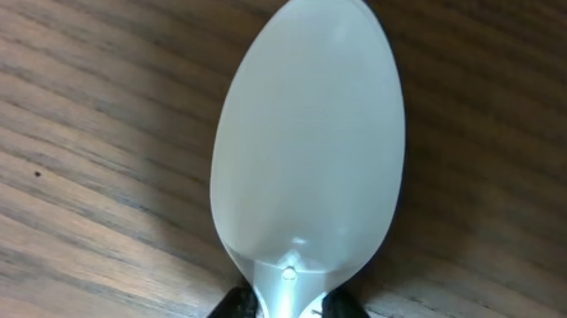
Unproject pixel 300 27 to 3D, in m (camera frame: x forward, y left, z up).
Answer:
(0.074, -0.003, 0.023)

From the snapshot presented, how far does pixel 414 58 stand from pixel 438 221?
0.034 m

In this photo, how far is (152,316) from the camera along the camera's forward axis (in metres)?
0.103

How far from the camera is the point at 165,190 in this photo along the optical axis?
9.1 centimetres

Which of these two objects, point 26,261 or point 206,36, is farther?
point 26,261

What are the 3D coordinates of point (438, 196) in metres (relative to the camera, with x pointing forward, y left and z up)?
(0.085, -0.032, -0.008)

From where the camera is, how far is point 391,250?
0.090 metres

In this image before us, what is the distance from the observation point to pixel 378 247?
85 mm

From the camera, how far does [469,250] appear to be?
0.088m

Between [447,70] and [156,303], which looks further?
[156,303]

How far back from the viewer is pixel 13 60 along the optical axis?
8.6 centimetres

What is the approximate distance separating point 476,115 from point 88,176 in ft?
0.271

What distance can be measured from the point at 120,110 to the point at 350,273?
0.059 meters

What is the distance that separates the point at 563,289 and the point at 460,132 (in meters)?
0.044

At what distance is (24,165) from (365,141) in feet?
0.248

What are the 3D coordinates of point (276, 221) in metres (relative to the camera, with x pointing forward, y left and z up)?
(0.083, 0.001, -0.012)

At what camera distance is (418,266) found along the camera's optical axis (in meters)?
0.091

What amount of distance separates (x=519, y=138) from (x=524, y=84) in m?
0.010

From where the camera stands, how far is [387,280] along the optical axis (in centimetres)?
9.3

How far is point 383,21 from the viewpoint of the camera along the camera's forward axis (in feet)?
0.249
